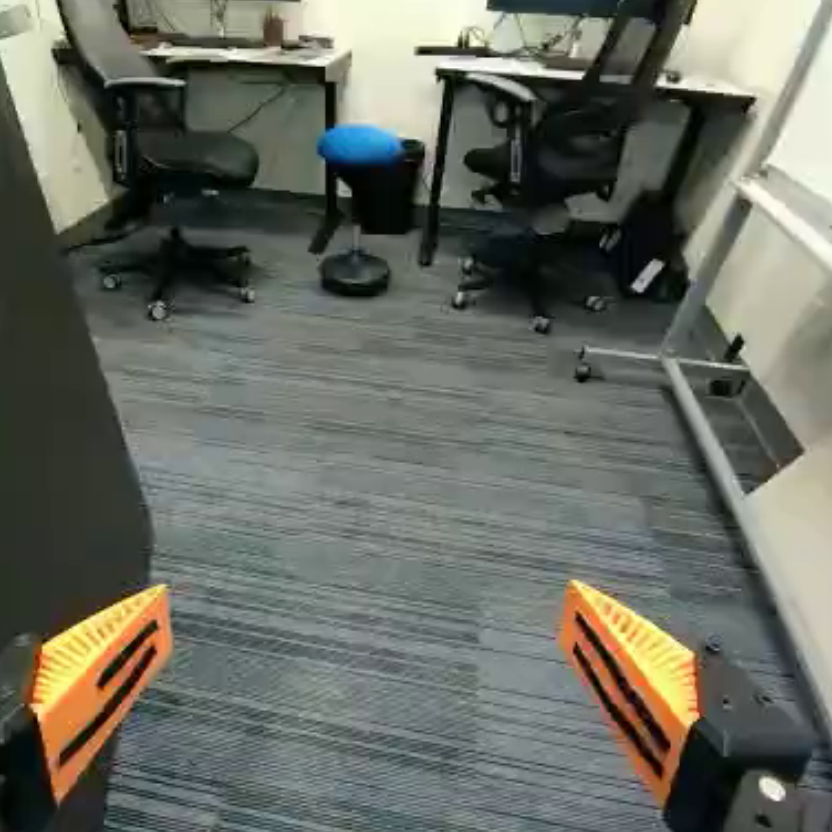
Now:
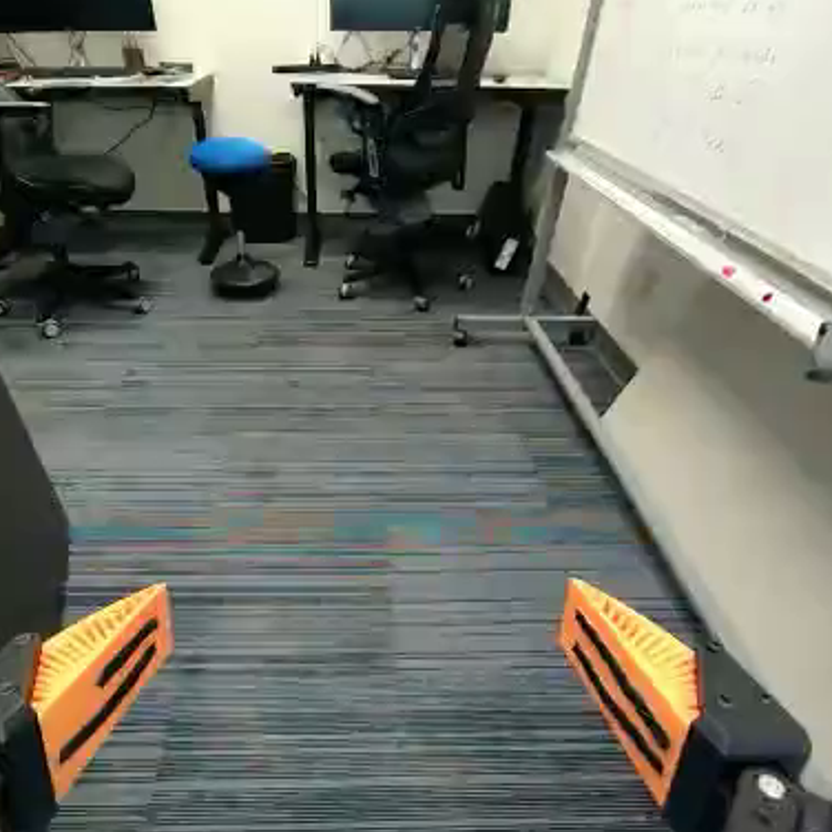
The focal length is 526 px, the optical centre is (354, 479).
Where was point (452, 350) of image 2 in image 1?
[572, 385]
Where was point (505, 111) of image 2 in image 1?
[672, 113]
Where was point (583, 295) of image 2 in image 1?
[735, 338]
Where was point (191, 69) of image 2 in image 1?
[330, 45]
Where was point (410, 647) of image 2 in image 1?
[494, 748]
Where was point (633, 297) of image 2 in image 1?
[805, 354]
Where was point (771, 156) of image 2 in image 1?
out of view
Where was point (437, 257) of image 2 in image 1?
[565, 271]
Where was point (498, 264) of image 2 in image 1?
[635, 286]
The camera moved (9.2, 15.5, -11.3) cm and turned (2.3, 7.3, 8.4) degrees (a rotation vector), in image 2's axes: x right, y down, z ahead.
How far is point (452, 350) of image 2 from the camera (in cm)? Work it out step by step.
Match in image 1: (572, 385)
Lens distortion: small
Corrected for the turn = (572, 385) rotated by (-2.3, -7.3, -8.4) degrees = (482, 385)
Disparity in y = 385 - 350 = 35 px
Pixels from centre = 385 - 479 = -94 px
Depth = (focal length · move down - pixels from centre · move ahead) / disparity = (526 · 15.5 - (-94) · (-11.3)) / 35 = (8153 - 1062.2) / 35 = 7090.8 / 35 = 202.6 cm
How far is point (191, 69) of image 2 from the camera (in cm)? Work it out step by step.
Match in image 1: (330, 45)
Lens distortion: small
Corrected for the turn = (330, 45) rotated by (-2.3, -7.3, -8.4) degrees = (203, 83)
Disparity in y = 83 - 69 = 14 px
Pixels from centre = 83 - 479 = -396 px
Depth = (focal length · move down - pixels from centre · move ahead) / disparity = (526 · 15.5 - (-396) · (-11.3)) / 14 = (8153 - 4474.8) / 14 = 3678.2 / 14 = 262.7 cm
